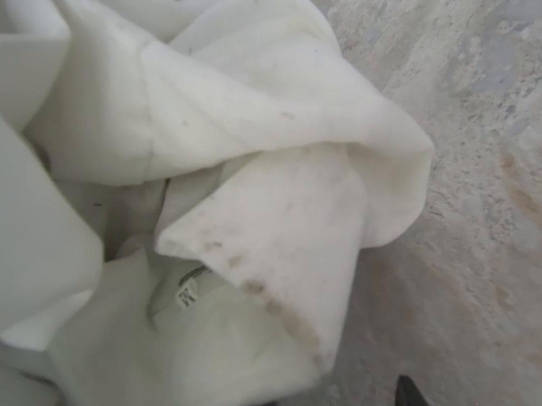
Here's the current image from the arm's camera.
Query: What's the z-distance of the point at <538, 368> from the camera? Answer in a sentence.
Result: It's about 3.5 inches away.
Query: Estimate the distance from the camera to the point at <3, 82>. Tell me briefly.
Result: About 3.1 inches.
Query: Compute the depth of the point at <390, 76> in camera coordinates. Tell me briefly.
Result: Estimated at 5.2 inches.
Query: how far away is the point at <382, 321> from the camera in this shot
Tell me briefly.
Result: About 4.7 inches.
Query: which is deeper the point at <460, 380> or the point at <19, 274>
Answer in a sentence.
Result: The farther one is the point at <460, 380>.
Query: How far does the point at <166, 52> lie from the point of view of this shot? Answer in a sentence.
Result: I'd say 3.1 inches.
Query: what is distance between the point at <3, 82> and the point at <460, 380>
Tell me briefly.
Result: Roughly 5.4 inches.
